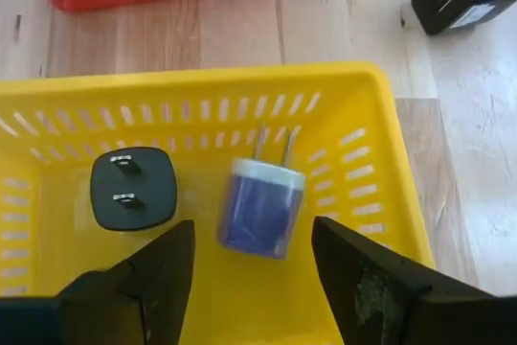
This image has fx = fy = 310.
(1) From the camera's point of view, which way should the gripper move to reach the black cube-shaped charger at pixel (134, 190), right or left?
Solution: Left.
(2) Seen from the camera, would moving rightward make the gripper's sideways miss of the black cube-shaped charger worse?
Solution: Yes.
